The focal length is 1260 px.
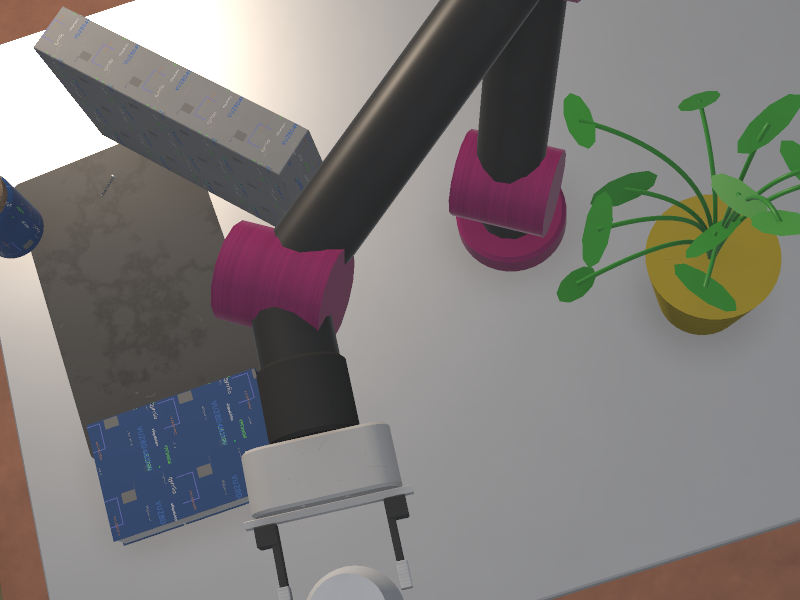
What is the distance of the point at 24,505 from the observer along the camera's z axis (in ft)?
6.61

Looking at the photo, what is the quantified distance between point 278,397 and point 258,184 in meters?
0.30

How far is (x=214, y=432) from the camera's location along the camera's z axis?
4.022 ft

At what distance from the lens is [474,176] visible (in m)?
1.16

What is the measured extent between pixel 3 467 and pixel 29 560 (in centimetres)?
16.1

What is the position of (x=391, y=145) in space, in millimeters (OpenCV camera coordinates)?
(-7, -121, 987)

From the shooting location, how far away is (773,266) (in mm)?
1129

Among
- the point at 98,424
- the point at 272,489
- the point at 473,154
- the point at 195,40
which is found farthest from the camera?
the point at 195,40

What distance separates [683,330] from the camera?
4.027ft

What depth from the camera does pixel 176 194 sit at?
134.6 cm

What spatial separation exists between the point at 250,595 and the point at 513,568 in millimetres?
253

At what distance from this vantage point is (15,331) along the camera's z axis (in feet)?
4.33

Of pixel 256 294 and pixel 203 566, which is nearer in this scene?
pixel 256 294

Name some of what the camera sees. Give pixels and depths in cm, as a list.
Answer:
- box (180, 118): 115.7 cm

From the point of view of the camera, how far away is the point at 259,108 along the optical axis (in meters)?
1.15

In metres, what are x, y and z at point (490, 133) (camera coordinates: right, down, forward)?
(0.081, -0.149, 1.125)

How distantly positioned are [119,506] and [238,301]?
329 mm

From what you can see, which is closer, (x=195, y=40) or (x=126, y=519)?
(x=126, y=519)
